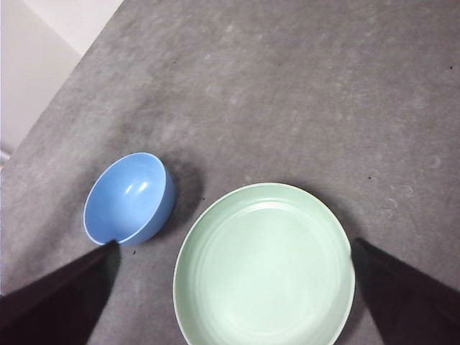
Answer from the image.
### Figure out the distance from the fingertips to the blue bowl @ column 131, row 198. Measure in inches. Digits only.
16.0

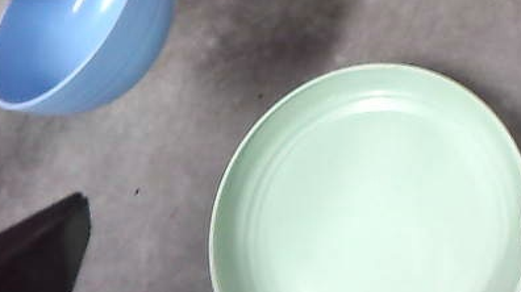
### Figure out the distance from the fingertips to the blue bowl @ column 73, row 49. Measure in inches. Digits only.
13.1

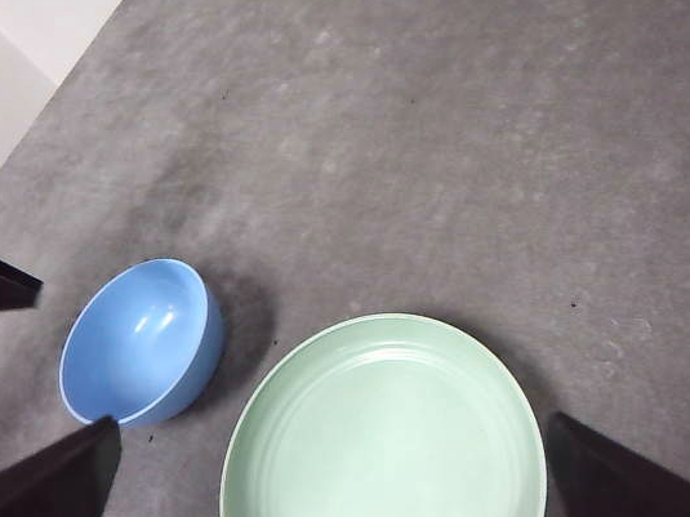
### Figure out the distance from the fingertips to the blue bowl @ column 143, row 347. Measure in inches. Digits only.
16.0

